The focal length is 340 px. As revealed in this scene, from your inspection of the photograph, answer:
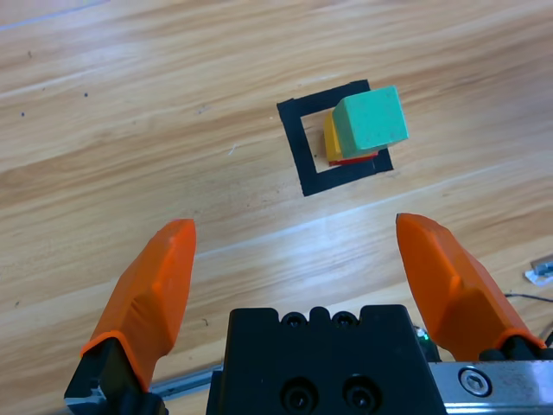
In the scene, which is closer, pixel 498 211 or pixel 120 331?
pixel 120 331

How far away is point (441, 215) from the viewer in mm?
367

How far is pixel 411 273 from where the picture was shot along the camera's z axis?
0.382 feet

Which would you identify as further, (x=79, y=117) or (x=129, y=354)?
(x=79, y=117)

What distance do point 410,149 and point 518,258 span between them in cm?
17.0

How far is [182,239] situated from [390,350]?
0.250 ft

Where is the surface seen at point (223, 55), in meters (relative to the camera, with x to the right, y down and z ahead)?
(-0.055, -0.164, 0.359)

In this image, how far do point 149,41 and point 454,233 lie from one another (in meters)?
0.386

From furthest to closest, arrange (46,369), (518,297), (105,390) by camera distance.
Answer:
(518,297) > (46,369) > (105,390)

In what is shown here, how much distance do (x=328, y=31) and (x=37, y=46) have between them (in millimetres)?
306

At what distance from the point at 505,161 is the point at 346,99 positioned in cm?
23.5

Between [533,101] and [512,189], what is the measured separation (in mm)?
102

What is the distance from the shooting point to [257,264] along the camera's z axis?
35.7cm

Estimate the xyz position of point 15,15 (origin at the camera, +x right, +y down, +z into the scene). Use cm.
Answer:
(-26.8, -20.2, 34.8)

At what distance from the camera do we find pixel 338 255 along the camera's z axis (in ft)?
1.184

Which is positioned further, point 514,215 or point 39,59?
point 514,215

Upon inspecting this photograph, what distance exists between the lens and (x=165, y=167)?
0.354m

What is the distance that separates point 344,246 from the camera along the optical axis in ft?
1.186

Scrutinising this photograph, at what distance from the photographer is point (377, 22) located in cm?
36.7

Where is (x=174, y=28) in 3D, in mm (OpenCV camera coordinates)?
(-107, -193, 356)

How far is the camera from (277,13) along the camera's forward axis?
36.2cm

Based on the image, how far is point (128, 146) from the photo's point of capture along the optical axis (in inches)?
13.87

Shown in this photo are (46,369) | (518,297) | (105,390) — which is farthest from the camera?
(518,297)
